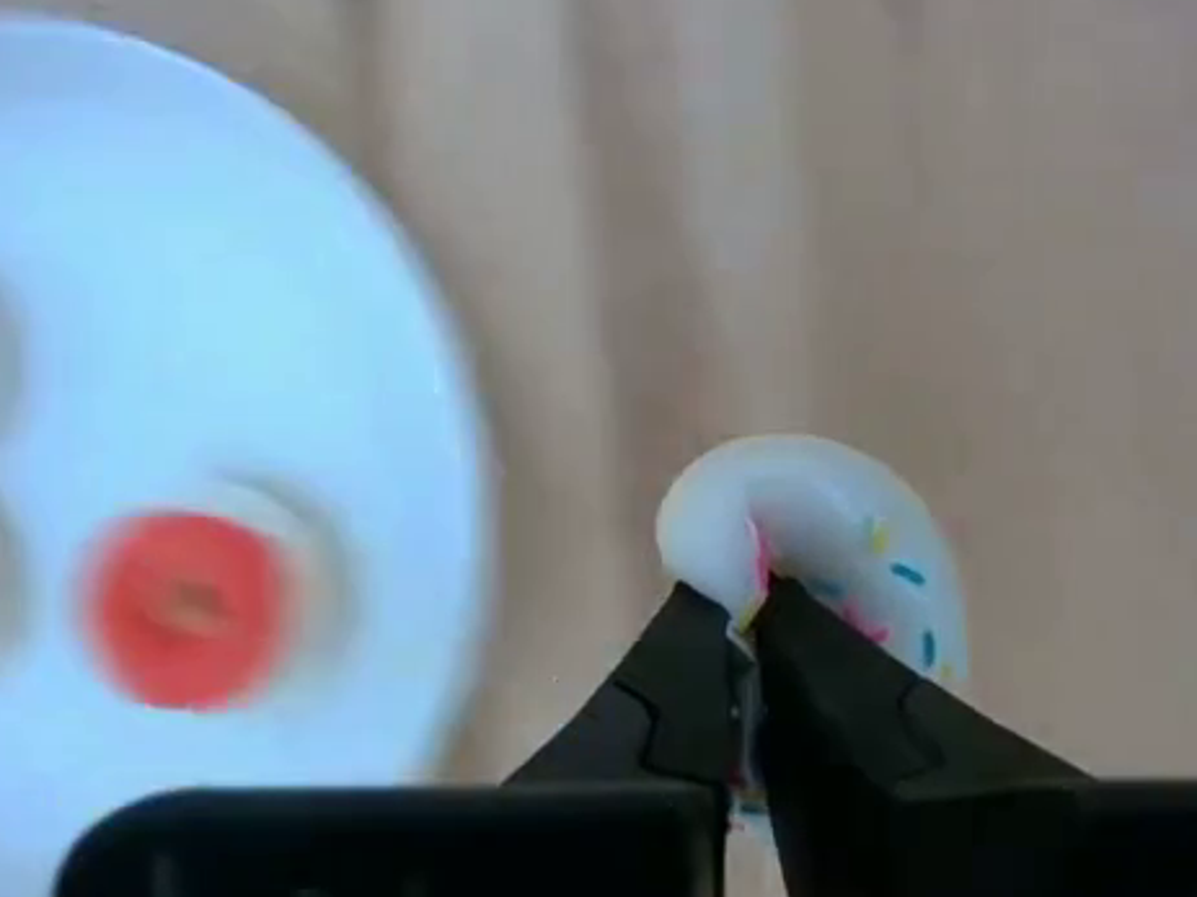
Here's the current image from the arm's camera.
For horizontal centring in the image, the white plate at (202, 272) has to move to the right.
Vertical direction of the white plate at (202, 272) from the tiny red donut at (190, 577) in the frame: up
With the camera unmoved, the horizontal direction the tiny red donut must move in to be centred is right.
